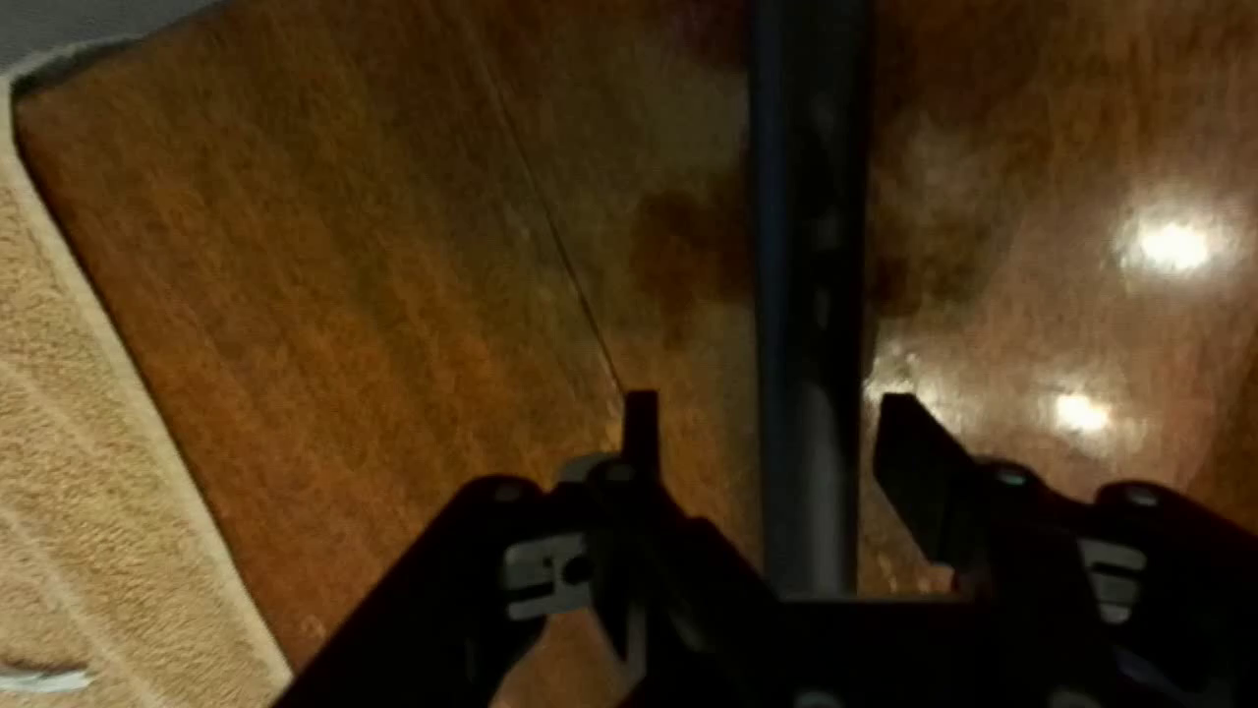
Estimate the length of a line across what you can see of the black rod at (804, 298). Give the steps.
Real size ~ 2.3 cm
Endpoints: (757, 298), (864, 299)
Size in the image = sqrt((864 - 757)**2 + (299 - 298)**2) = 107 px
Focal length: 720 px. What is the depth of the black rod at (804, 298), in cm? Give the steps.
Depth = focal length * real size / size in the image = 720 * 2.3 / 107 = 15.5 cm
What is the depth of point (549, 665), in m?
0.251
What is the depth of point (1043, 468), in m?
0.191
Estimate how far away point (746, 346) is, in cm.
19.0
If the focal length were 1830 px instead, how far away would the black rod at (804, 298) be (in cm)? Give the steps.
Depth = focal length * real size / size in the image = 1830 * 2.3 / 107 = 39.3 cm
